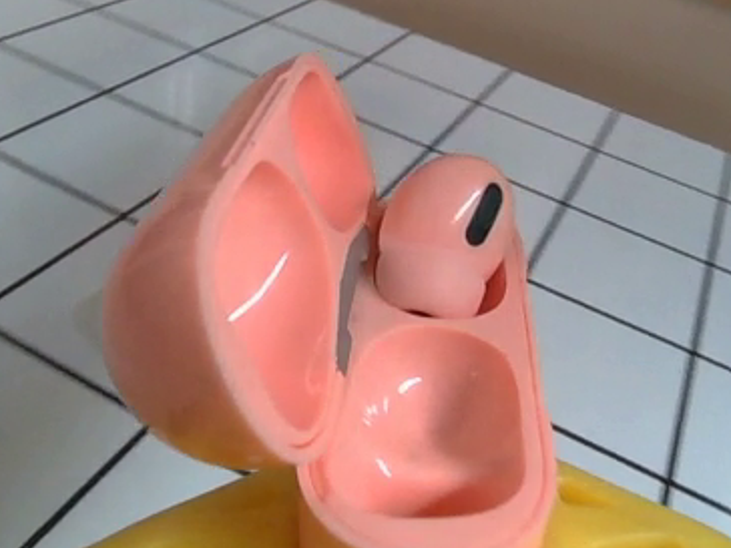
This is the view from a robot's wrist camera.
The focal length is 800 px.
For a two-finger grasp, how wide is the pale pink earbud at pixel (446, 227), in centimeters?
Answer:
1.4 cm
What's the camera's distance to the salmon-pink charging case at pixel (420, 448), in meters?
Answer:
0.071 m
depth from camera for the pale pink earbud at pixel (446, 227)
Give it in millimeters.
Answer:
86 mm
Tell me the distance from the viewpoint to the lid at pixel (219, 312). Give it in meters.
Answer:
0.055 m
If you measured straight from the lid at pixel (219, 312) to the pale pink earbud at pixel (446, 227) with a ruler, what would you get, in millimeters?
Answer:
36 mm
